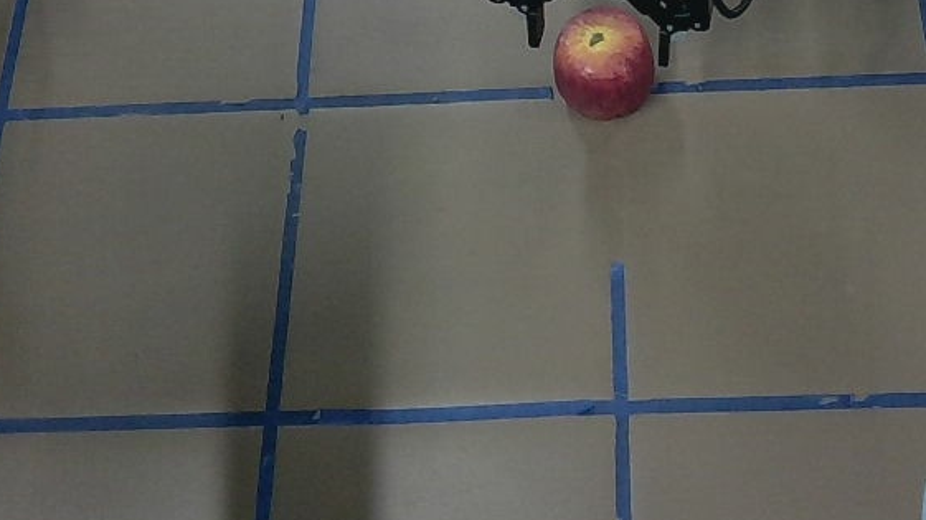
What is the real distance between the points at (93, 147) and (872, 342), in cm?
60.2
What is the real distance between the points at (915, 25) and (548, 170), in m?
0.307
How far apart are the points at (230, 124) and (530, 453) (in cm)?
34.7
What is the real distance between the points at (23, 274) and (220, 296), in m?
0.151
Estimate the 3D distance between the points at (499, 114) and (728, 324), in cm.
23.3
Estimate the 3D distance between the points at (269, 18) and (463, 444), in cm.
37.7
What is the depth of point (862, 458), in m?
0.767
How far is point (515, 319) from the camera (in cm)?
81.2
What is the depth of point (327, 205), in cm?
86.0
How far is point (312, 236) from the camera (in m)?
0.850
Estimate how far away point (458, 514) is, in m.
0.765
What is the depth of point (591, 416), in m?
0.781
